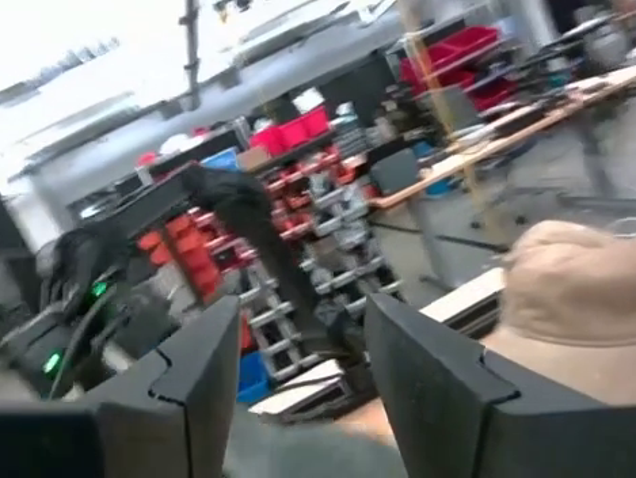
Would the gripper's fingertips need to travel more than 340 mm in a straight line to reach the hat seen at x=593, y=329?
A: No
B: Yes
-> A
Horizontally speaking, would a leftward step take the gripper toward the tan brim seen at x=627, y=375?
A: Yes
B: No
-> B
